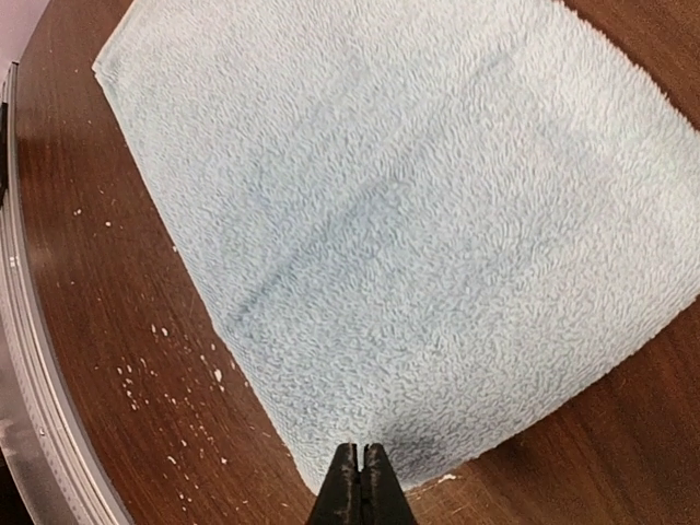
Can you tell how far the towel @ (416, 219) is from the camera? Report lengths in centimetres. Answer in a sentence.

The towel @ (416, 219) appears at a camera distance of 10.2 centimetres.

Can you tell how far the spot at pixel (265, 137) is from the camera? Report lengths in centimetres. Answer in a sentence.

The spot at pixel (265, 137) appears at a camera distance of 12.3 centimetres.

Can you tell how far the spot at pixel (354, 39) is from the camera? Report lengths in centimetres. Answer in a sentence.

The spot at pixel (354, 39) appears at a camera distance of 10.8 centimetres.

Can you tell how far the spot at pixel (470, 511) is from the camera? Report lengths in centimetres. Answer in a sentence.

The spot at pixel (470, 511) appears at a camera distance of 10.4 centimetres.

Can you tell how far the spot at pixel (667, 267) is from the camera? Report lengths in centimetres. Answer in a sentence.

The spot at pixel (667, 267) appears at a camera distance of 7.1 centimetres.

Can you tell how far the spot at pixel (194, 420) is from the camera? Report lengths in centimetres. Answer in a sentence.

The spot at pixel (194, 420) appears at a camera distance of 15.7 centimetres.

